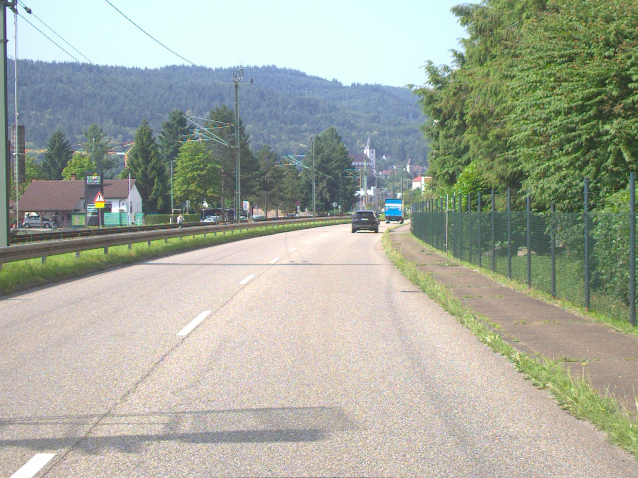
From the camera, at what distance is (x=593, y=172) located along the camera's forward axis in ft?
66.8

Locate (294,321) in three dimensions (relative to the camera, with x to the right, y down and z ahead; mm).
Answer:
(-330, 1117, 18532)

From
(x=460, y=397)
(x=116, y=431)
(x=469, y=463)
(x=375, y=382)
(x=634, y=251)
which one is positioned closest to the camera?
(x=469, y=463)

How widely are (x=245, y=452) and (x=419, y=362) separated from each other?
17.4 ft

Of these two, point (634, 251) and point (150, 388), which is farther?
point (634, 251)

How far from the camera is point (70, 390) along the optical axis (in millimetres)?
11397

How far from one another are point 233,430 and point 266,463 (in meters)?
1.32

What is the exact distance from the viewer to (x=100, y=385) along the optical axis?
11769mm

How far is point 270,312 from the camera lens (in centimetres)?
2004

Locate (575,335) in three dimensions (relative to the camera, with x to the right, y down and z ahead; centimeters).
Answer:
(296, 110, 1578)

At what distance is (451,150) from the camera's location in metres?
54.4

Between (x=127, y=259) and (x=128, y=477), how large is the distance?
93.2ft

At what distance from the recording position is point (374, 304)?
22.0 m

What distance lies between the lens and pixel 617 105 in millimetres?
19951

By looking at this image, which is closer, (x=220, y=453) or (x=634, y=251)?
(x=220, y=453)

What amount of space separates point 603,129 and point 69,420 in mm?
12058

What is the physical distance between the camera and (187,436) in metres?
9.26

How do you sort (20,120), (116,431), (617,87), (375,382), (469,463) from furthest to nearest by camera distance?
(20,120) > (617,87) > (375,382) > (116,431) > (469,463)

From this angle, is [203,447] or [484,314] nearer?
[203,447]

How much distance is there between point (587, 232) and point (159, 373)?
10163 millimetres

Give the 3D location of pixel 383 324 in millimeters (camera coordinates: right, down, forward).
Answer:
(858, 1136, 18258)

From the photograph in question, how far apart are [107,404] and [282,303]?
11489 millimetres

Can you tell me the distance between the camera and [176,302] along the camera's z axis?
21968 millimetres
